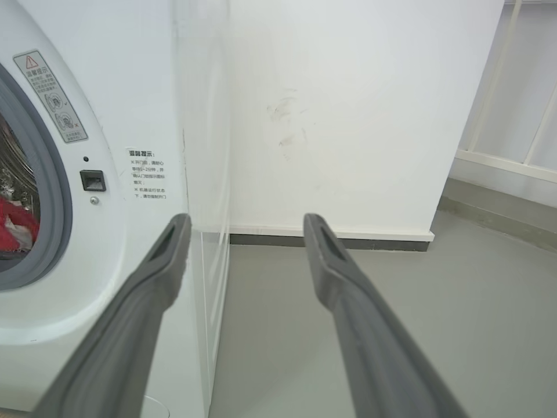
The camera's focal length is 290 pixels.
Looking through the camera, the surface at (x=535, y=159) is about 50.5 inches away.
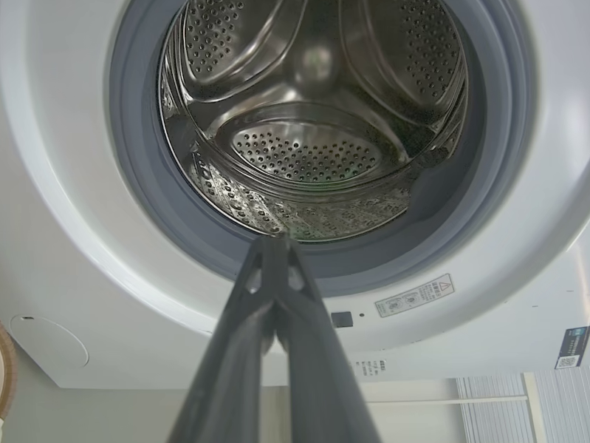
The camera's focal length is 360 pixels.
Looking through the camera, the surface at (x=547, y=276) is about 13.5 inches away.
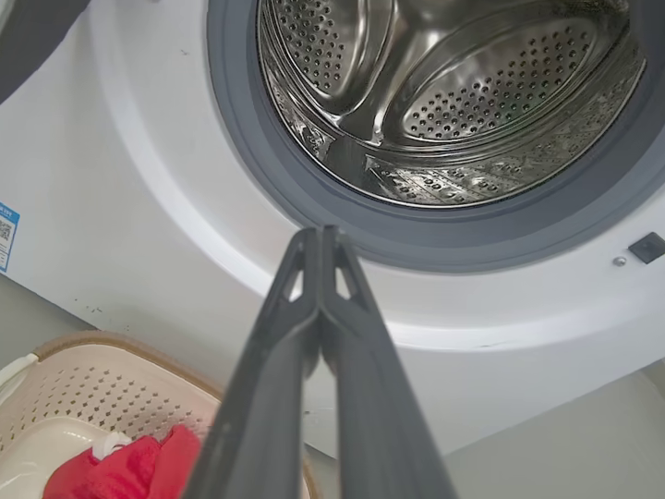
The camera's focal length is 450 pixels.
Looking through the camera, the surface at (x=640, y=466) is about 42.3 inches away.
